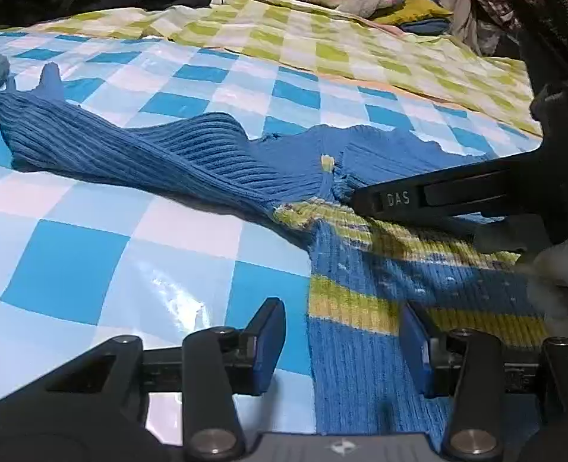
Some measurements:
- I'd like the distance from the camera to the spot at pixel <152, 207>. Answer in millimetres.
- 258 millimetres.
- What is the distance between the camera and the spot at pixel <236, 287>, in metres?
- 0.220 metres.
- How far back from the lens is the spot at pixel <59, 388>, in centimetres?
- 7.7 centimetres.
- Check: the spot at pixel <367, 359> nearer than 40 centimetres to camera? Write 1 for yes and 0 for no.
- 1
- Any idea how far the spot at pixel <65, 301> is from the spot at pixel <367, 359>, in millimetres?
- 146 millimetres.
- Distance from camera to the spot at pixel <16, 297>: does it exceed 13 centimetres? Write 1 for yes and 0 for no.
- 1
